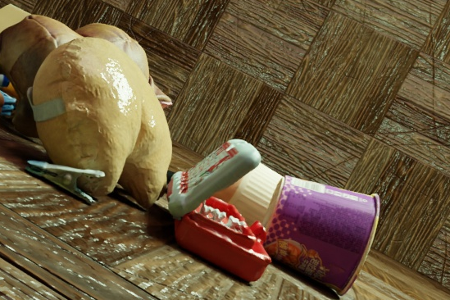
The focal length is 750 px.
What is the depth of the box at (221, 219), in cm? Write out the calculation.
Edge pixels: (241, 140), (242, 280)
Real size ≈ 12.0 cm
Size in pixels = sqrt((242 - 241)^2 + (280 - 140)^2) = 140 px
Distance from the camera = focal length * real size / size in pixels = 750 * 12.0 / 140 = 64.3 cm
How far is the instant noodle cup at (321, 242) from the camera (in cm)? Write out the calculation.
Edge pixels: (270, 207), (369, 249)
Real size ≈ 11.1 cm
Size in pixels = sqrt((369 - 270)^2 + (249 - 207)^2) = 108 px
Distance from the camera = focal length * real size / size in pixels = 750 * 11.1 / 108 = 77.1 cm
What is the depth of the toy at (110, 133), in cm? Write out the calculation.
Edge pixels: (98, 38), (98, 197)
Real size ≈ 13.8 cm
Size in pixels = 197 - 38 = 159 px
Distance from the camera = focal length * real size / size in pixels = 750 * 13.8 / 159 = 65.1 cm
